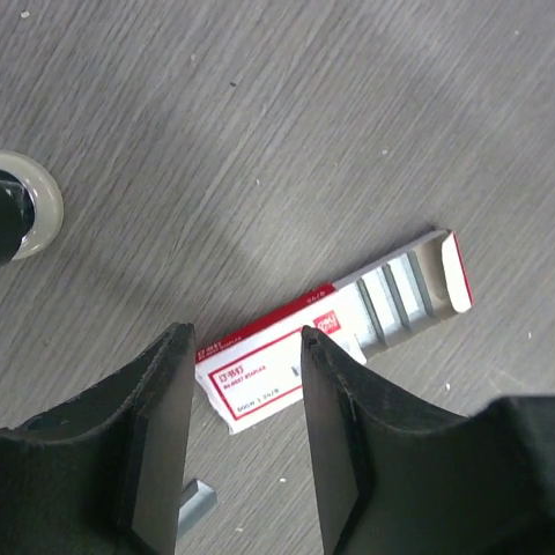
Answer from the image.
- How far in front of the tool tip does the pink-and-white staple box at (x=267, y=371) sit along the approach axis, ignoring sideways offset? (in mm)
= 9
